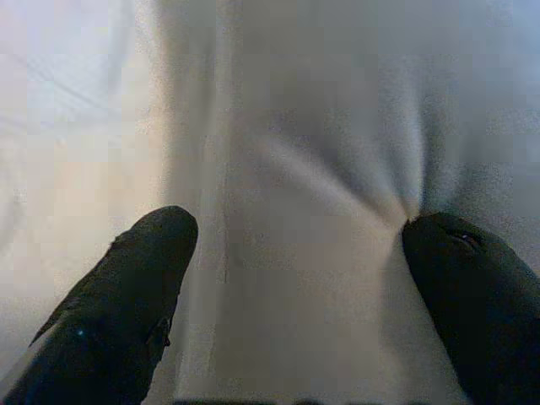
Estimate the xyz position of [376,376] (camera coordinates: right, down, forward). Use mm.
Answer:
(26, 44, 87)

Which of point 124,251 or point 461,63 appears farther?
point 461,63

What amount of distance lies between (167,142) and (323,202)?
0.290ft

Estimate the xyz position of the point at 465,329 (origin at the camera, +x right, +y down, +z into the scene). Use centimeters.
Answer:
(4.0, 2.6, 7.1)

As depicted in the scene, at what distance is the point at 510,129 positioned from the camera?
0.10 metres

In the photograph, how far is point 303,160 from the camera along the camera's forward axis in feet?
0.35

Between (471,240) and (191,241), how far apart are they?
73 mm

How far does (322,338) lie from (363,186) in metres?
0.04

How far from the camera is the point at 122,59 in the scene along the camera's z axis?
17.9cm

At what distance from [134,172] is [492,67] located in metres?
0.14

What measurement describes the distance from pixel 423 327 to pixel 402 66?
0.236ft

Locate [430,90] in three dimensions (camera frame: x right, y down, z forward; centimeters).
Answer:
(4.5, -3.2, 9.8)

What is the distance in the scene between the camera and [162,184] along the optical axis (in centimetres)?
14.8

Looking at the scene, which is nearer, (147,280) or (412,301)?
(147,280)

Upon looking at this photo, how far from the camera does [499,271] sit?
0.07 metres

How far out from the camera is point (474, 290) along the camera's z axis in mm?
71

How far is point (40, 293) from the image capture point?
125 mm

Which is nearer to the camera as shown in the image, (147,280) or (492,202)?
(147,280)

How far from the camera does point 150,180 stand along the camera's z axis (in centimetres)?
15.2

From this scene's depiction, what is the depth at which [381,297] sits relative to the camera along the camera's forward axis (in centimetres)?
9.5

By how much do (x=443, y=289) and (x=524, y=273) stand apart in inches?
0.65
